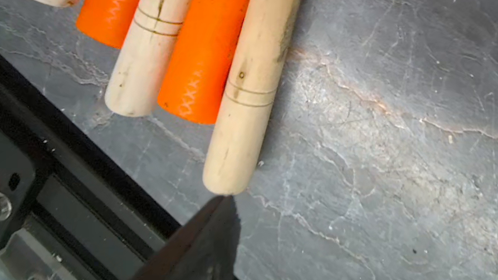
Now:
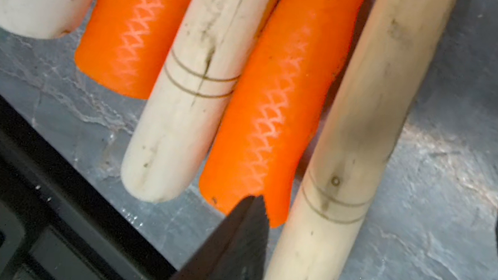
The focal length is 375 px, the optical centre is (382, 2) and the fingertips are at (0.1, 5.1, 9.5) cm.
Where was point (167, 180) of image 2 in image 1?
[135, 95]
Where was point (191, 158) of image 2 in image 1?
[151, 80]
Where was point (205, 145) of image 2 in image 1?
[161, 71]
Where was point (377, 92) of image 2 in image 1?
[261, 11]
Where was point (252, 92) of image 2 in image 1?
[191, 30]
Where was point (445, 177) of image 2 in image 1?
[327, 82]
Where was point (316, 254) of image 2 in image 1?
[233, 130]
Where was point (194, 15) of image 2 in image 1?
out of view
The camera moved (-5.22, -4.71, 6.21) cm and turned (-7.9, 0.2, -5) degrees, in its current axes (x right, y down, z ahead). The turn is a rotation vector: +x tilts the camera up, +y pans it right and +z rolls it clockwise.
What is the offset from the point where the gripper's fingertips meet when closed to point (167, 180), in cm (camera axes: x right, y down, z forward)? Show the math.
Same point in image 1: (135, 95)
Lens distortion: small
With the camera's turn undone = (135, 95) rotated by (7.9, -0.2, 5) degrees = (133, 20)
Shift in y = 20 - 180 = -160 px
Pixels from centre = 20 - 2 = 18 px
Depth = (focal length · move down - pixels from centre · move ahead) / shift = (375 · (-4.71) - 18 · 6.21) / (-160) = (-1766.25 - 111.78) / (-160) = -1878.03 / (-160) = 11.7 cm
Right of the camera ≈ -6.7 cm
Down from the camera ≈ 5.2 cm
From the fingertips = (right, down, depth) - fingertips = (-6.7, 5.2, 11.7) - (0.1, 5.1, 9.5) = (-6.8, 0.1, 2.2) cm
Would the fingertips close on that exact spot? no
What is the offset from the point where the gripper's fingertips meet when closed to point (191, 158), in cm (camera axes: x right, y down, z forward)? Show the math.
Same point in image 1: (151, 80)
Lens distortion: small
With the camera's turn undone = (151, 80) rotated by (7.9, -0.2, 5) degrees = (149, 7)
Shift in y = 7 - 158 = -151 px
Pixels from centre = 7 - 2 = 5 px
Depth = (focal length · move down - pixels from centre · move ahead) / shift = (375 · (-4.71) - 5 · 6.21) / (-151) = (-1766.25 - 31.05) / (-151) = -1797.3 / (-151) = 11.9 cm
Right of the camera ≈ -6.1 cm
Down from the camera ≈ 4.6 cm
From the fingertips = (right, down, depth) - fingertips = (-6.1, 4.6, 11.9) - (0.1, 5.1, 9.5) = (-6.2, -0.5, 2.4) cm
Would the fingertips close on that exact spot? no
